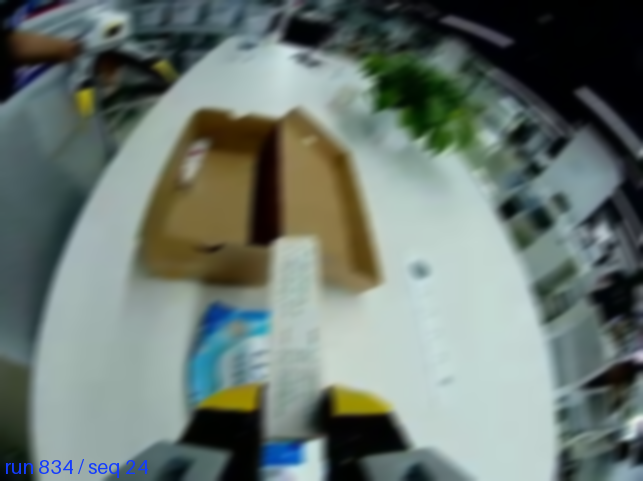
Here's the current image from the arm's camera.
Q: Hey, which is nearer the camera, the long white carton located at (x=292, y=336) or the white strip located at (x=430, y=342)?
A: long white carton
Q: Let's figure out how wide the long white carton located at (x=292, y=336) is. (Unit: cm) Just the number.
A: 2.5
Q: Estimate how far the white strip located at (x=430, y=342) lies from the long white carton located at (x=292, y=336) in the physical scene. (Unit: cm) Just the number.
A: 35.3
